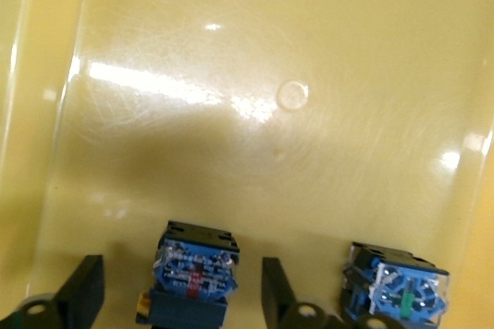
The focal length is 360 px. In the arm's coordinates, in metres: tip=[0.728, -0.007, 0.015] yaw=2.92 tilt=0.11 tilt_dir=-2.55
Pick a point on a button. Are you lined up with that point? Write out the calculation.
Button: pixel (191, 275)
Going straight down, the gripper lands at: (185, 273)
Gap right in the image ≈ 0.002 m
Gap up in the image ≈ 0.003 m
Image right, in the arm's axes = (cos(yaw), sin(yaw)) = (cos(2.92), sin(2.92)) = (-0.976, 0.220)
Image up, in the arm's axes = (-sin(yaw), cos(yaw)) = (-0.220, -0.976)
Move = gap right · image right + gap up · image up = 0.002 · (-0.976, 0.220) + 0.003 · (-0.220, -0.976) = (-0.003, -0.002) m
New position = tip + move = (0.728, -0.007) + (-0.003, -0.002) = (0.725, -0.009) m
Distance to move = √((-0.003)² + (-0.002)²) = 0.004 m
Lined up (within 0.02 m)? 0.004 < 0.02, so yes
